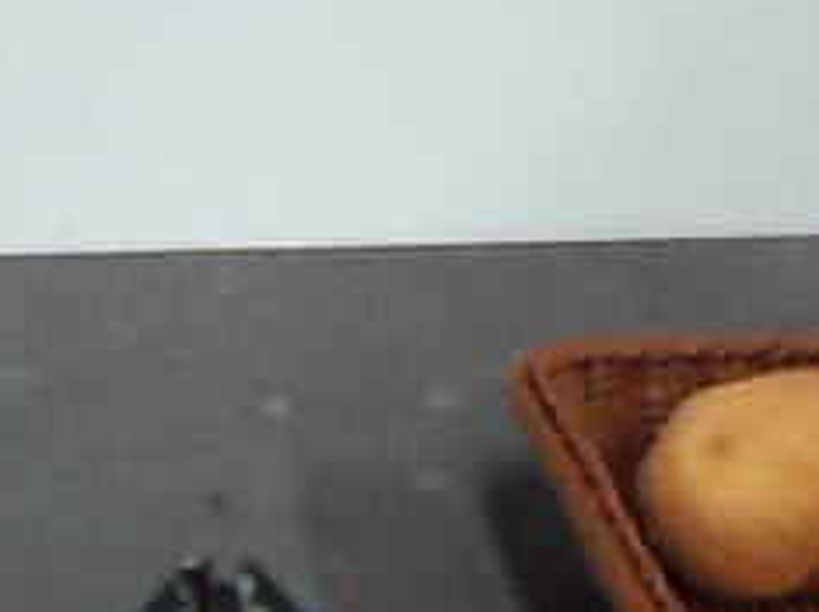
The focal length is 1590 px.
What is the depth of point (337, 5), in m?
0.76
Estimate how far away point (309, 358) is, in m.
0.66
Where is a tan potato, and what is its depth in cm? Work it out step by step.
Pixel: (789, 477)
Edge pixels: (792, 372), (792, 592)
Apparent size = 592 − 372 = 220 px
Physical size ≈ 6.2 cm
Distance from the camera = focal length × physical size / apparent size = 1590 × 6.2 / 220 = 44.8 cm
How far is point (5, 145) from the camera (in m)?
0.77
